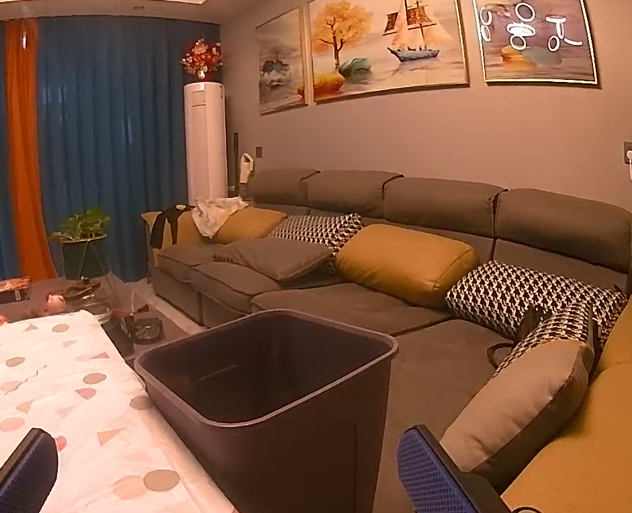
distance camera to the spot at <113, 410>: 40cm
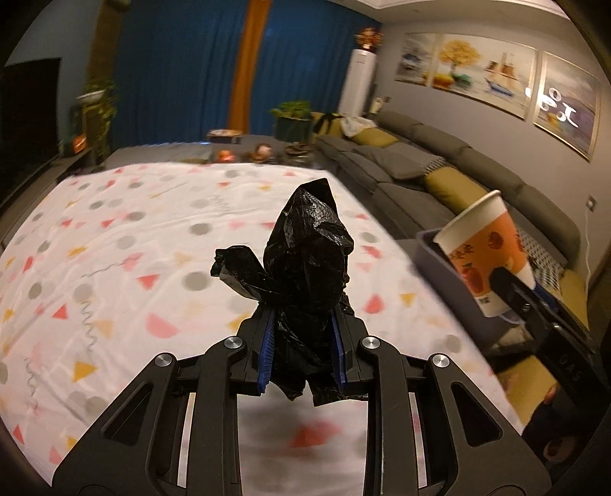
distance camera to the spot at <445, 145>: 172cm
